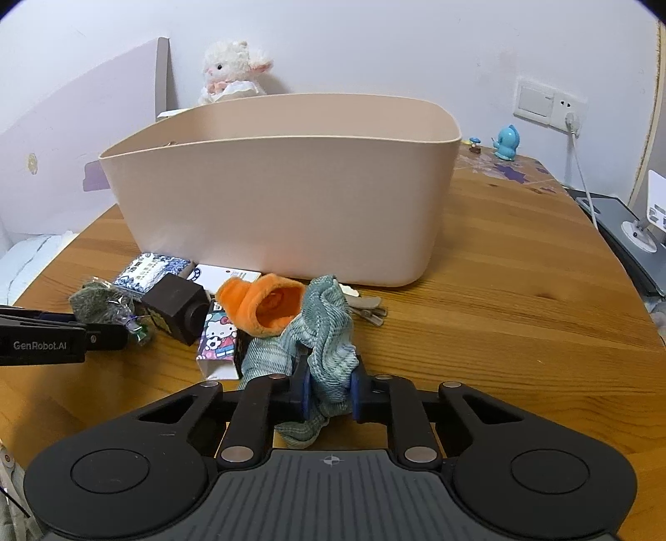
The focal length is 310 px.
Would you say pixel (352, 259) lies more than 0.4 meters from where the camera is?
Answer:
no
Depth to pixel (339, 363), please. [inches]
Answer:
4.7
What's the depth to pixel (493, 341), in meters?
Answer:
0.196
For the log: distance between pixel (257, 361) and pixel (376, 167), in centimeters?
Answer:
11.6
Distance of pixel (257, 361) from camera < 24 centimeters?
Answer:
yes
